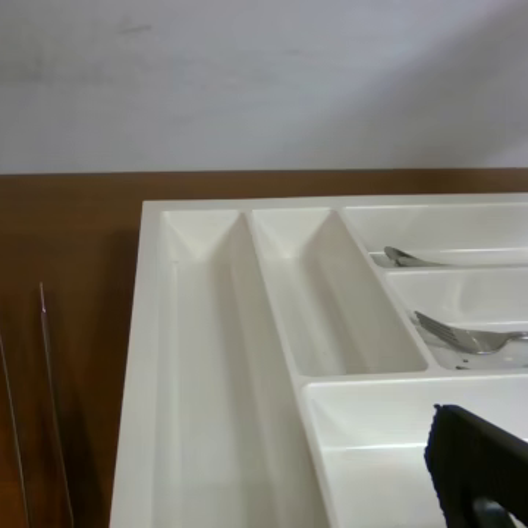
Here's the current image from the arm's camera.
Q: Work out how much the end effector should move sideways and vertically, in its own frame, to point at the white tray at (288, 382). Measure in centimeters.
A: 4.6 cm right and 10.4 cm down
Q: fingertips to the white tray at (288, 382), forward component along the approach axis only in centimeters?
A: 14.0 cm
